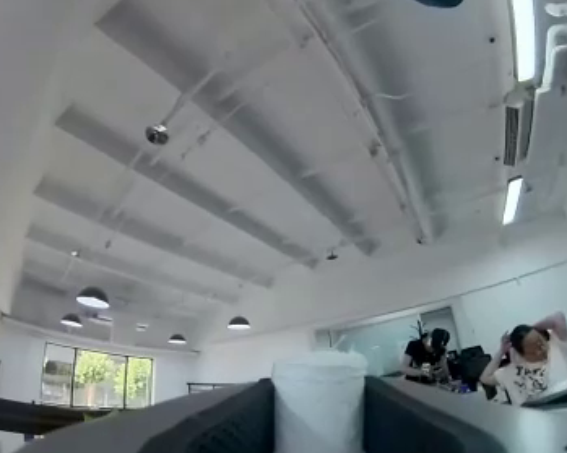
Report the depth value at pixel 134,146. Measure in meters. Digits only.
2.808
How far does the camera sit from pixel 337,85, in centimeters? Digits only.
199.6
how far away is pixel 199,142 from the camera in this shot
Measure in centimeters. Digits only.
225.4
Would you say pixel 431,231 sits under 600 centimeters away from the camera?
yep
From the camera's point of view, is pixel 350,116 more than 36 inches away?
yep
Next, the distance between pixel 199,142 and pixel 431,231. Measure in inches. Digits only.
152.9
